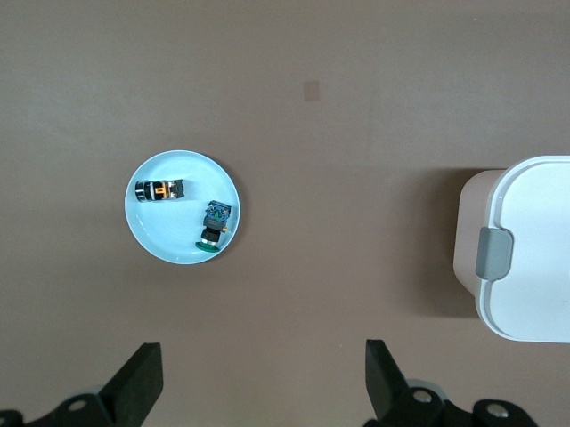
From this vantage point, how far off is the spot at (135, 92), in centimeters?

53.8

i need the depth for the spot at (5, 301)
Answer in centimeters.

60.3

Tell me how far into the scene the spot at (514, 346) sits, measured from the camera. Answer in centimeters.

60.7

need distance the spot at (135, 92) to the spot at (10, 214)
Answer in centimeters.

30.1

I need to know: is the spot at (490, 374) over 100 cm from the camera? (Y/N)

N

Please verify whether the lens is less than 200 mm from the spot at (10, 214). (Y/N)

N

